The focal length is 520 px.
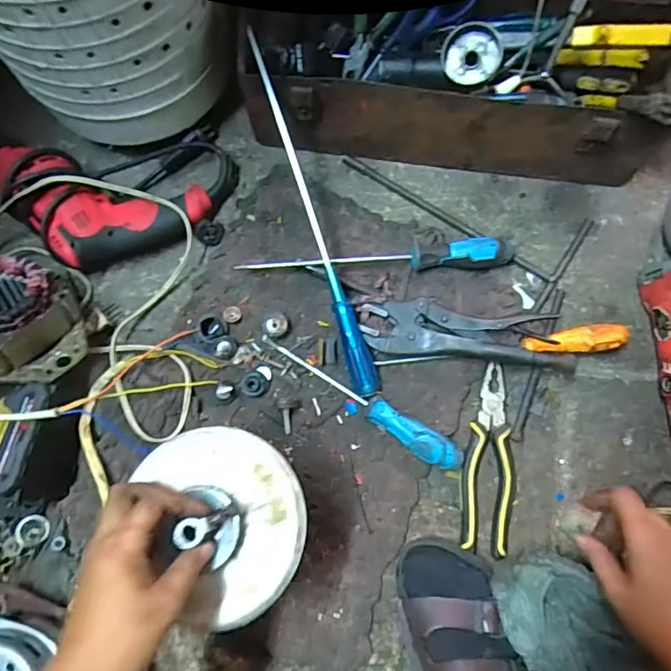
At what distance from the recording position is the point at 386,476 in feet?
1.810

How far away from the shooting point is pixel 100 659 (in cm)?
30.0

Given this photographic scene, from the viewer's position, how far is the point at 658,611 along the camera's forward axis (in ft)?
1.189

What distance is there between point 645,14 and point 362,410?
1.792 feet

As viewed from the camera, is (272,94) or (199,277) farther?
(199,277)

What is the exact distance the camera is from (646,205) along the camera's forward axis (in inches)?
24.87

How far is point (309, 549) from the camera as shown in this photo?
53.8 centimetres

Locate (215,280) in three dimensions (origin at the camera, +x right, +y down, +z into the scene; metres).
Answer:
(-0.140, -0.064, 0.601)

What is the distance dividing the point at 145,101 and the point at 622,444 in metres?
0.643

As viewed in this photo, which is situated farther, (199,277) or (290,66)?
(199,277)

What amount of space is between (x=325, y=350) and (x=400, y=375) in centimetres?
8.8

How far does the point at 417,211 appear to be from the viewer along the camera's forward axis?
627mm

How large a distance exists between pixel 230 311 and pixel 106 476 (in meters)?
0.216

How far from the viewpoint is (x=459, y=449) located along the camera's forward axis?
54.0 cm

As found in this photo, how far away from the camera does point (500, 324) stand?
0.551 meters

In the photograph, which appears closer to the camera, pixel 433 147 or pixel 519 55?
pixel 519 55

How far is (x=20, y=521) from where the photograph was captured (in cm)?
53.3

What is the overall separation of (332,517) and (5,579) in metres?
0.343

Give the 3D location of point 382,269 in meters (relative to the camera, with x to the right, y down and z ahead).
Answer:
(0.055, -0.078, 0.603)

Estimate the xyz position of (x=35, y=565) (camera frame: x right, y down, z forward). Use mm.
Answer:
(-313, 240, 538)

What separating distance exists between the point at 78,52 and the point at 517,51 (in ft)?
1.426
